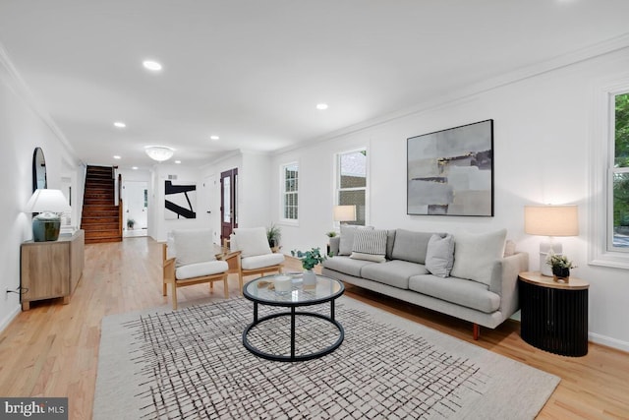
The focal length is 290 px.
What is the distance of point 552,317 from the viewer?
2.42 m

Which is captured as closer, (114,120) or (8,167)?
(8,167)

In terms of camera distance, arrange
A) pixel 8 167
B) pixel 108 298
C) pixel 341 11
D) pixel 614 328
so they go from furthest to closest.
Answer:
pixel 108 298, pixel 8 167, pixel 614 328, pixel 341 11

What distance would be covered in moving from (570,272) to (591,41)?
2.04m

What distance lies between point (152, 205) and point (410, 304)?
953cm

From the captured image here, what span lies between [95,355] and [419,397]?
8.15ft

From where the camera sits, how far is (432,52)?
2.64 m

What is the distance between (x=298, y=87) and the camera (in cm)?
335

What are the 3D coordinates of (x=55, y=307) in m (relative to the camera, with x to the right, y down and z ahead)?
(-3.07, 1.15, 3.43)

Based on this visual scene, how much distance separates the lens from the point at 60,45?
250 centimetres

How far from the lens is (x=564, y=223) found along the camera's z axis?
8.16 feet

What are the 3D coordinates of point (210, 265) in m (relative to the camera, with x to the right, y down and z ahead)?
(-1.28, 0.68, 3.59)

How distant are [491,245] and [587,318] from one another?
2.85 ft

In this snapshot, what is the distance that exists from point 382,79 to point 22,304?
188 inches

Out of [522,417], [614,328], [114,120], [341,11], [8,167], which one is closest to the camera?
[522,417]

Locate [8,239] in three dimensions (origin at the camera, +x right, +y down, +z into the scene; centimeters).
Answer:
(-318, 31, 301)

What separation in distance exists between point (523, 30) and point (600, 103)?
3.30 feet

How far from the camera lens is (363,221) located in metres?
4.94

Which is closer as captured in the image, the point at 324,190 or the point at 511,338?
the point at 511,338

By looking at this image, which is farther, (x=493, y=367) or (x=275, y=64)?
(x=275, y=64)

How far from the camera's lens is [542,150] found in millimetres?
2906

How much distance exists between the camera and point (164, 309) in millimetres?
3363

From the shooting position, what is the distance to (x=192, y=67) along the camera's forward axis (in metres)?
2.89
